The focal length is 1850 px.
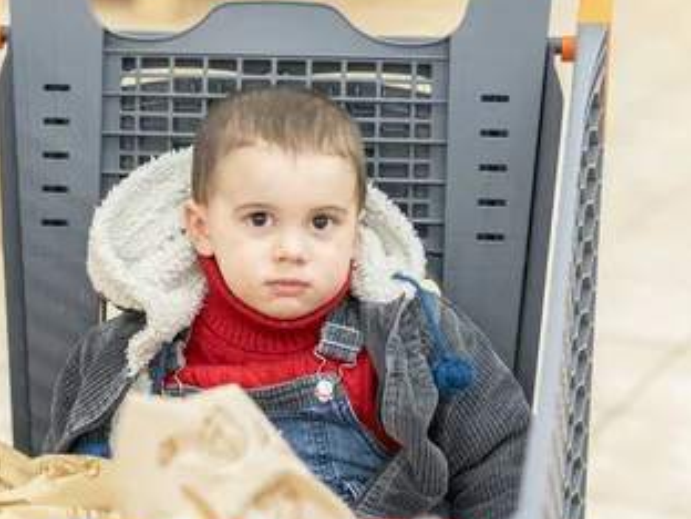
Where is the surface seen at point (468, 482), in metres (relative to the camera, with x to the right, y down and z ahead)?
(0.12, 0.22, 1.86)

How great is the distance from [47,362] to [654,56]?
4.01 metres

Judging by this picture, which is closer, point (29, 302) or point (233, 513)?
point (233, 513)

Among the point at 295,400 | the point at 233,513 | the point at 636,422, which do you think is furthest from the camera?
the point at 636,422

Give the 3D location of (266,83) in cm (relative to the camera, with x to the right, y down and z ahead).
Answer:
(-8, -19, 197)

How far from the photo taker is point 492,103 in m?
1.93

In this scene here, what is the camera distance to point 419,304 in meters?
1.87

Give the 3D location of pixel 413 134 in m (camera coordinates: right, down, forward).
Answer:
(0.07, -0.13, 1.97)

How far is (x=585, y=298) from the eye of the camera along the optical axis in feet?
5.84

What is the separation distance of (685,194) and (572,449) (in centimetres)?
273

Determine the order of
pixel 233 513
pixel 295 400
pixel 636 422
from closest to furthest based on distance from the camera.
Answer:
pixel 233 513
pixel 295 400
pixel 636 422

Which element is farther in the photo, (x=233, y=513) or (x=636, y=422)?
(x=636, y=422)

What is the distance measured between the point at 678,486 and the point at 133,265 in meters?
1.26

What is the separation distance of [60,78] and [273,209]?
0.32 m

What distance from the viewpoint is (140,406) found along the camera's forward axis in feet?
4.69

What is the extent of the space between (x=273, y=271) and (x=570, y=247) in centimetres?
35

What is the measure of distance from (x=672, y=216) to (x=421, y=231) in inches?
92.9

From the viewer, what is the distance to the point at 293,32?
1961mm

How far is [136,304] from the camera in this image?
6.28 ft

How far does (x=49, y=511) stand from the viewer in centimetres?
167

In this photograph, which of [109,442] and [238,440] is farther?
[109,442]

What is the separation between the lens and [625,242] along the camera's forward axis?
4068 millimetres

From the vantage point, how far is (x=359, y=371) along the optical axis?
1.88 metres
